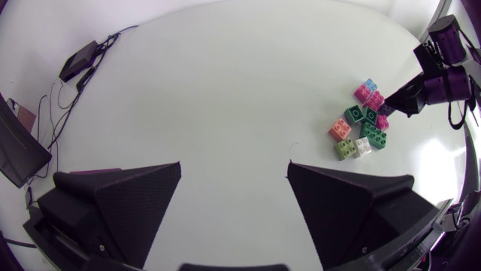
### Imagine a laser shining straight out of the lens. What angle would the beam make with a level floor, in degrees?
70 deg.

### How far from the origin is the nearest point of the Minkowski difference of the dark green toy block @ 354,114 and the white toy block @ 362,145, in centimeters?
3.1 centimeters.

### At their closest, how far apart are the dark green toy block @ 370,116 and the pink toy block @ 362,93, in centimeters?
2.0 centimeters.

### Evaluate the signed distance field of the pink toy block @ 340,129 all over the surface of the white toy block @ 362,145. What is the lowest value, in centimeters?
2.0 centimeters.

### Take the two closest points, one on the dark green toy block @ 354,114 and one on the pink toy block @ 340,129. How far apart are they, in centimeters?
1.4 centimeters.

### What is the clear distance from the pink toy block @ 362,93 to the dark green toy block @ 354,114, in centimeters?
3.2 centimeters.

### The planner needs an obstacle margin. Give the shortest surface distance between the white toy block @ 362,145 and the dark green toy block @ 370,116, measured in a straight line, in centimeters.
3.4 centimeters.

